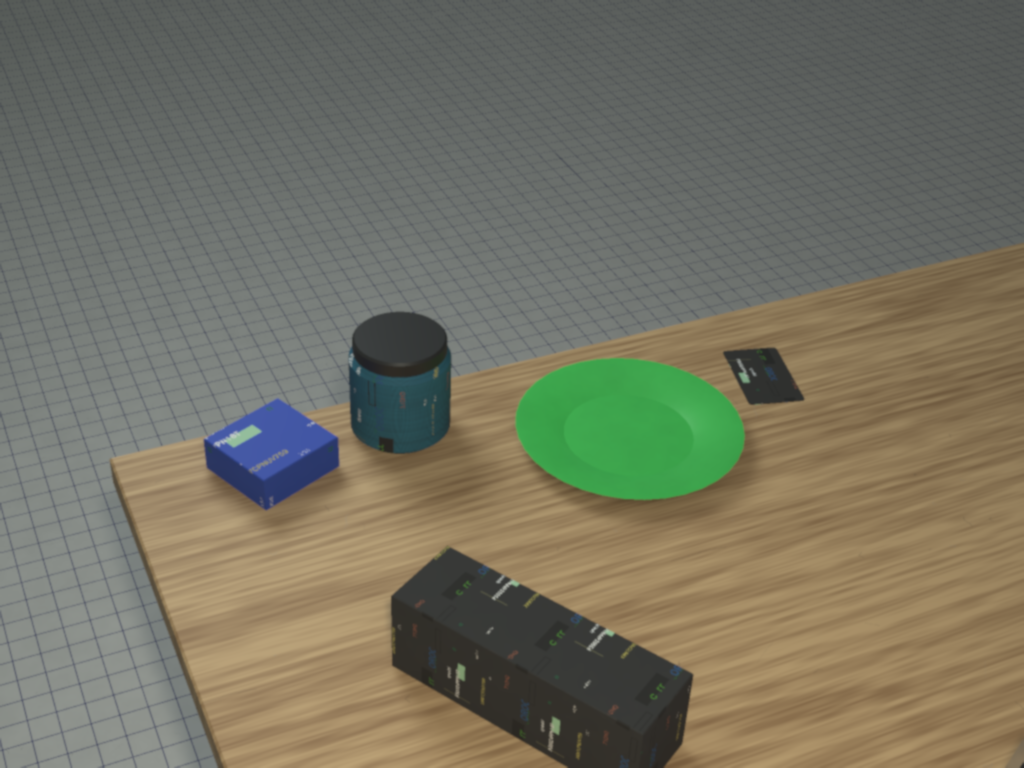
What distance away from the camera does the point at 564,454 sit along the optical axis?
4.160 feet

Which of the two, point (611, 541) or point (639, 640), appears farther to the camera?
point (611, 541)

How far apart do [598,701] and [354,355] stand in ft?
1.34

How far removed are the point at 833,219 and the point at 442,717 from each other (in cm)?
261.0

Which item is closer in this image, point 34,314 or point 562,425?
point 562,425

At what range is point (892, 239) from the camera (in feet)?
11.09

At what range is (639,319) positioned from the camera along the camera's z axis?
10.085 ft

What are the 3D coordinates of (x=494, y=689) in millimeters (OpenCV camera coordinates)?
(-12, 210, 1014)

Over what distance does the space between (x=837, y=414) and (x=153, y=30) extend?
3.28 meters

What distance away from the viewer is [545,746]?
101.0cm

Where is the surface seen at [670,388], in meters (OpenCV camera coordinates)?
(0.145, 0.004, 1.348)

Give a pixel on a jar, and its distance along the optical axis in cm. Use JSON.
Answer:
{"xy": [400, 382], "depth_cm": 122.4}

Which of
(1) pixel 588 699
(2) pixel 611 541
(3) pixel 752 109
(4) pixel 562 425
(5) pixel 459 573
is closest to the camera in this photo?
(1) pixel 588 699

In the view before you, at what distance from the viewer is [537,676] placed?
978 mm

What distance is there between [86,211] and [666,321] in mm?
1344

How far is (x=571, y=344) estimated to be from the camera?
2.99 meters

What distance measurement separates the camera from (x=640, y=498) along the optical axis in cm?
121.6

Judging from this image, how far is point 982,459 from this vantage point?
1298 millimetres
